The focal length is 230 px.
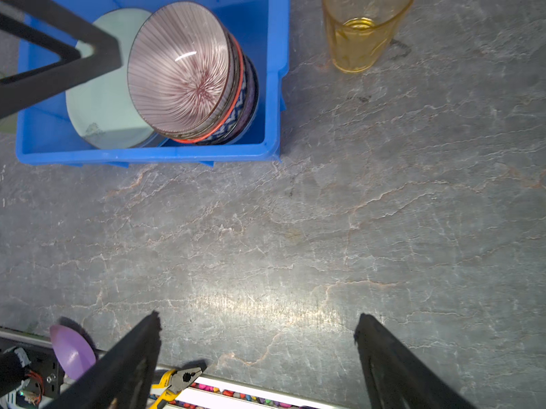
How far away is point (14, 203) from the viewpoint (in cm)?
42.4

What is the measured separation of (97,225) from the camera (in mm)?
378

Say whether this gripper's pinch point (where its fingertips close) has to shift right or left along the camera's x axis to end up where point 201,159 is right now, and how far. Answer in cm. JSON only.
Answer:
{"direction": "left", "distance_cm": 6.8}

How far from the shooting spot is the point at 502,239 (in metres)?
0.26

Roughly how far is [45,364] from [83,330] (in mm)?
92

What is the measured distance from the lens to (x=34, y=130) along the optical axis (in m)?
0.30

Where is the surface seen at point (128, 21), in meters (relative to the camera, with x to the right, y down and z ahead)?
(-0.214, -0.254, 0.319)

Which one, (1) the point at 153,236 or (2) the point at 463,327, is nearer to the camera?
(2) the point at 463,327

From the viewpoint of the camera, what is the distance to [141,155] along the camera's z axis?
245 millimetres

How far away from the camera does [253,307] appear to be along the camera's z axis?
0.32m

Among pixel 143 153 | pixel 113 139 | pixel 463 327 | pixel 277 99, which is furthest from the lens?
pixel 113 139

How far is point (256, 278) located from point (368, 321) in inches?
9.56

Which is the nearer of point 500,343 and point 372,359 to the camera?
point 372,359

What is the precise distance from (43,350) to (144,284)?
0.24 m

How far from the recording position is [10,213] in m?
0.43

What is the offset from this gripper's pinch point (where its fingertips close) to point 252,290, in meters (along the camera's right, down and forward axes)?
(-0.022, 0.063, 0.223)

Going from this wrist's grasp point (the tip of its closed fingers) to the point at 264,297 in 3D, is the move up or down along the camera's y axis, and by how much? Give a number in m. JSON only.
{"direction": "down", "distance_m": 0.070}

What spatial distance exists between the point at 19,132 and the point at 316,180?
0.41 meters

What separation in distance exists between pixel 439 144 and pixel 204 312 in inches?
14.32

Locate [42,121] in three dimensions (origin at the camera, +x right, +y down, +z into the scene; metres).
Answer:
(-0.335, -0.113, 0.309)

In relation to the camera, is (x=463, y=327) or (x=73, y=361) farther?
(x=73, y=361)

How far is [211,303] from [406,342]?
248 millimetres

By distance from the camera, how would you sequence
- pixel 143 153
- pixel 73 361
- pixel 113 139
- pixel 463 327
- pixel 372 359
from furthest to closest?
pixel 73 361, pixel 113 139, pixel 463 327, pixel 143 153, pixel 372 359

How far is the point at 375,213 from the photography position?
0.29 metres

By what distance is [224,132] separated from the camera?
9.25 inches

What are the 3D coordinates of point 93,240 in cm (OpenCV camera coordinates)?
(-31.1, 5.8, 37.9)

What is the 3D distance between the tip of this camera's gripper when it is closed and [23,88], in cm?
15.0
